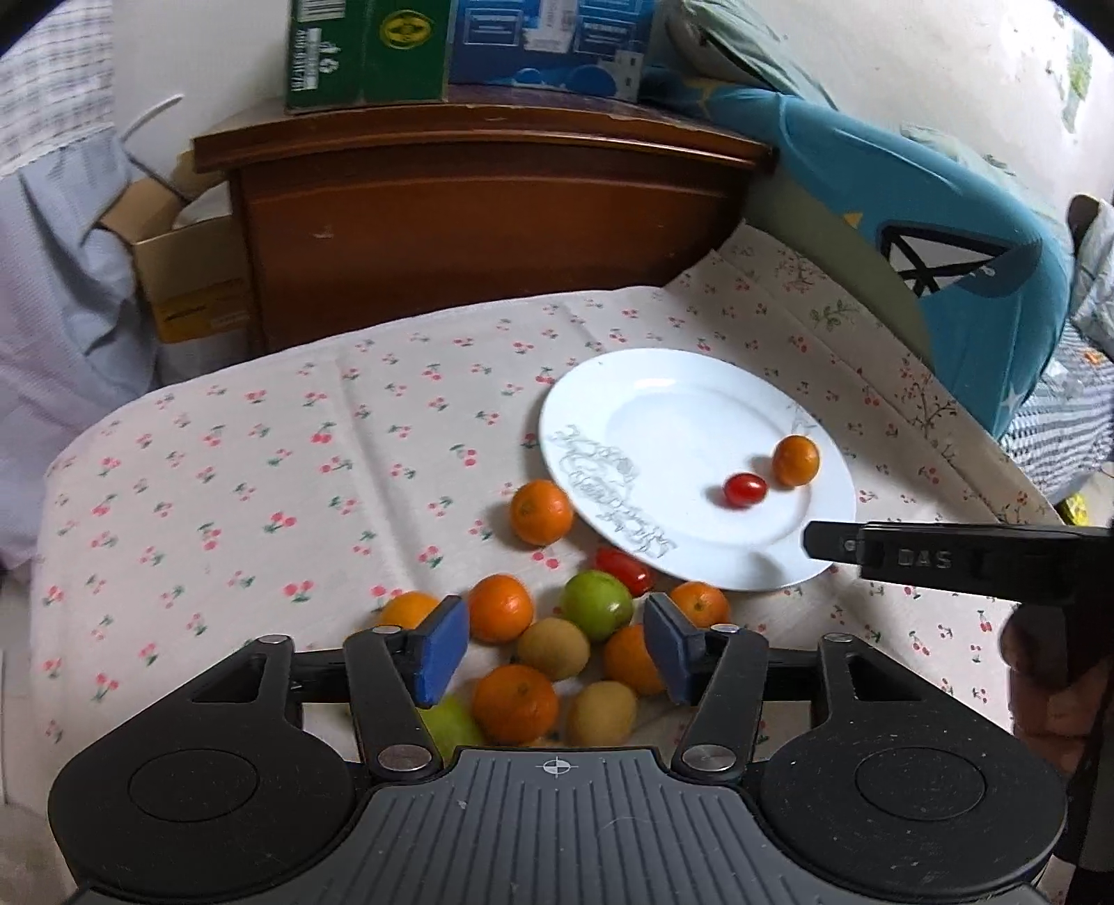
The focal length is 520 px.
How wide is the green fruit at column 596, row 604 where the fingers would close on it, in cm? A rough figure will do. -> I'd put it at 3 cm.
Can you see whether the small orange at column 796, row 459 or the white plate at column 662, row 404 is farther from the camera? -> The more distant is the white plate.
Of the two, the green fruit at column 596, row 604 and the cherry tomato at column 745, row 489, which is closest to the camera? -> I'd say the green fruit.
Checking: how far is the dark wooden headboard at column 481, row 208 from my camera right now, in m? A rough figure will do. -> About 0.37 m from the camera.
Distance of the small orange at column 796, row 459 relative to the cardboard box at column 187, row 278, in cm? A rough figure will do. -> Best guess: 57 cm.
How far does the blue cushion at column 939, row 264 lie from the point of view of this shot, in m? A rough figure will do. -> Around 0.27 m.
